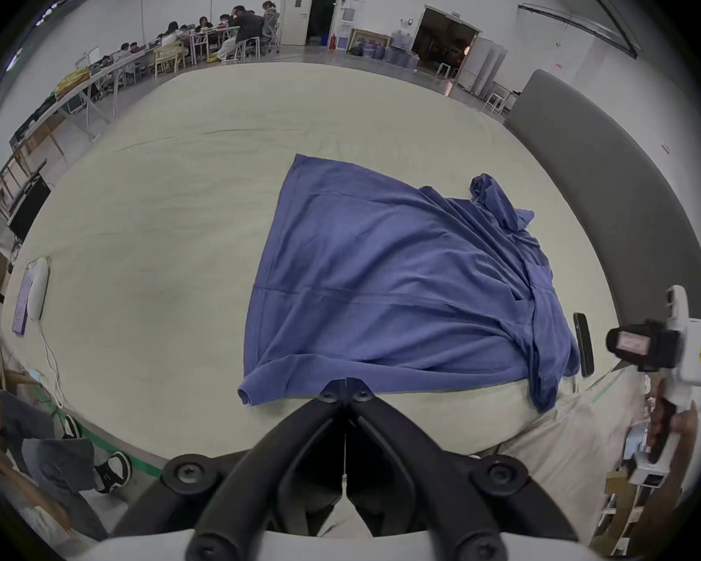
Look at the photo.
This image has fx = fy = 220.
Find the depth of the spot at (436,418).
21.0 cm
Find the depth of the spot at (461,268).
30.2 cm
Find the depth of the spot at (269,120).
40.5 cm
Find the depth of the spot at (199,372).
18.2 cm
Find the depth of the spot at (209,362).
18.9 cm
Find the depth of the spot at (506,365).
25.1 cm
